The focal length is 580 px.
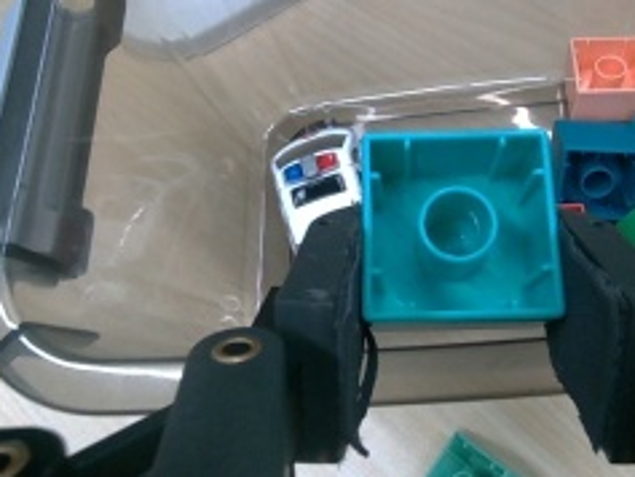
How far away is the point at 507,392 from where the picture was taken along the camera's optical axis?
0.339 feet

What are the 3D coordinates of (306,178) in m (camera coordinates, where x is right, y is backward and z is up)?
(-0.003, -0.222, 0.023)

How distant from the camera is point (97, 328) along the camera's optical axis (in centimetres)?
15.3

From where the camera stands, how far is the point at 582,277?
0.077 meters

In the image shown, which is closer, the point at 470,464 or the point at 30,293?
the point at 30,293

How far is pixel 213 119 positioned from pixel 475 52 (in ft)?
0.434

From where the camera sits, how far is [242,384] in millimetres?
67

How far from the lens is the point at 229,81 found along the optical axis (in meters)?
0.298

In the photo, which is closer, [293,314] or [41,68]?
[293,314]

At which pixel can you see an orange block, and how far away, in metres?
(609, 73), 0.225 metres

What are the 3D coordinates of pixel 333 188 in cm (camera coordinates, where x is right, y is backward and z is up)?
(0.7, -21.9, 1.9)

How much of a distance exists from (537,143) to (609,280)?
2.8cm

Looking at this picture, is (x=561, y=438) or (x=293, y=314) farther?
(x=561, y=438)

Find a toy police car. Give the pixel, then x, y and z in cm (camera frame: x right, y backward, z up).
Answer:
(314, 178), at (0.0, -22.1, 2.3)

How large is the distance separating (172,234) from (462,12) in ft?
0.573

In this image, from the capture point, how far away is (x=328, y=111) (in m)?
0.278

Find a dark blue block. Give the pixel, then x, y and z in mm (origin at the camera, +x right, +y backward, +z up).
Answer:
[596,170], at (107, -210, 26)

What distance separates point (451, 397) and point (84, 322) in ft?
0.300

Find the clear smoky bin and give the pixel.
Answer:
(41, 148)

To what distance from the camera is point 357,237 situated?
0.094 meters

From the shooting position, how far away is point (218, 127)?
0.291 meters
